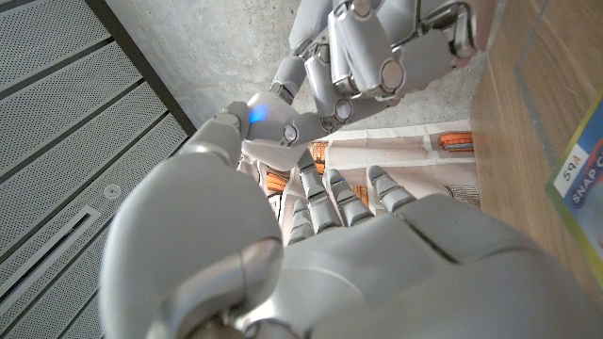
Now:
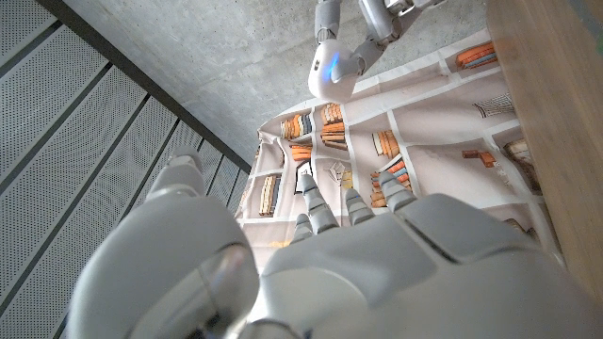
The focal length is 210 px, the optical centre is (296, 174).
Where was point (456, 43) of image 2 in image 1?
[441, 124]
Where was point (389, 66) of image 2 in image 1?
[379, 125]
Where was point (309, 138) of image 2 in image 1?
[288, 170]
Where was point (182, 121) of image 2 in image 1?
[171, 114]
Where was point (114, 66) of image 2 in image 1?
[115, 42]
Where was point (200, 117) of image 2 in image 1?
[190, 115]
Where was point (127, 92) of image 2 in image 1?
[122, 70]
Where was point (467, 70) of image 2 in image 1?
[446, 151]
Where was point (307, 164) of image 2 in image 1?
[278, 196]
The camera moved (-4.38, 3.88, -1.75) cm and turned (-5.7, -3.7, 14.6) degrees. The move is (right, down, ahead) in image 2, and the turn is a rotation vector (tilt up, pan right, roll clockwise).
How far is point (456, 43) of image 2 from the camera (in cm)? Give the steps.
Same point in image 1: (441, 124)
Lens distortion: small, but non-square pixels can throw off triangulation
Depth ≈ 72.4 cm
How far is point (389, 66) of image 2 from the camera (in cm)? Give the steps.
Same point in image 1: (379, 125)
Lens distortion: small, but non-square pixels can throw off triangulation
Depth ≈ 87.1 cm
